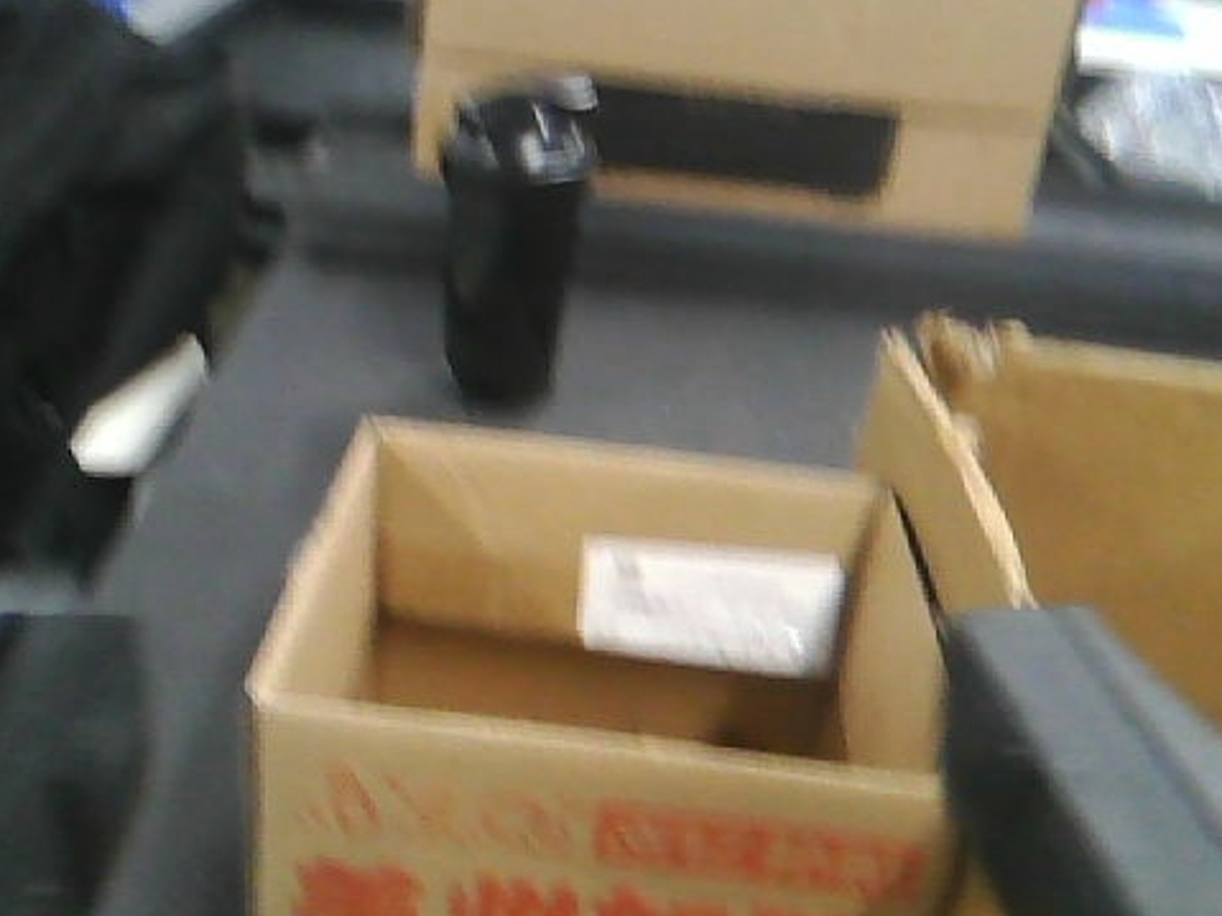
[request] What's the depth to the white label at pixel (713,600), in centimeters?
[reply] 49.3 cm
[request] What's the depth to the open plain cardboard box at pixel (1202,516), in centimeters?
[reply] 51.5 cm
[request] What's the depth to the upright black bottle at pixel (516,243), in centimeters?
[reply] 66.7 cm
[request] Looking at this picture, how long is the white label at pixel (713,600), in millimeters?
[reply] 102 mm
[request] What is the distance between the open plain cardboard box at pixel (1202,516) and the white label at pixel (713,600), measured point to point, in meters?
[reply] 0.204 m
